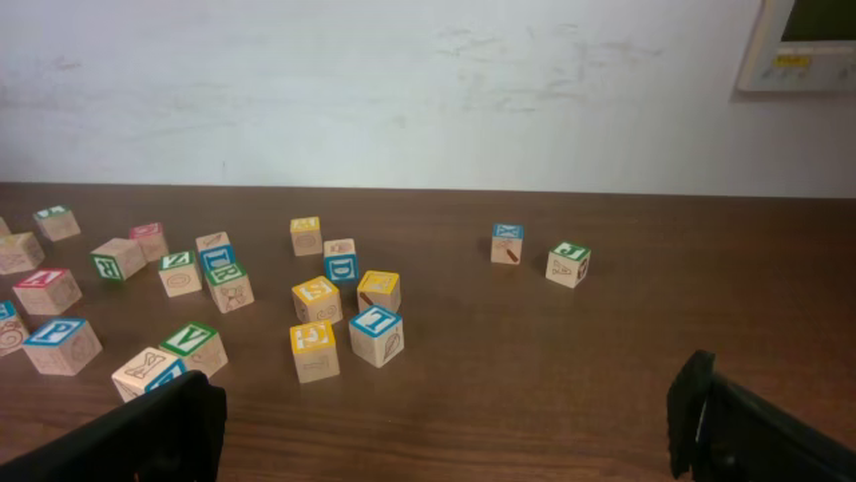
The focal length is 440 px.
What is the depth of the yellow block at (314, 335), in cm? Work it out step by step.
Physical size ≈ 3.0 cm
Edge pixels: (292, 340), (332, 332)
Apparent size = sqrt((332 - 292)^2 + (340 - 332)^2) = 41 px
Distance from the camera = focal length * physical size / apparent size = 440 * 3.0 / 41 = 32.2 cm
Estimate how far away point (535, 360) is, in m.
0.336
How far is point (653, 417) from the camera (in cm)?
29.0
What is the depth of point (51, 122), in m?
0.628
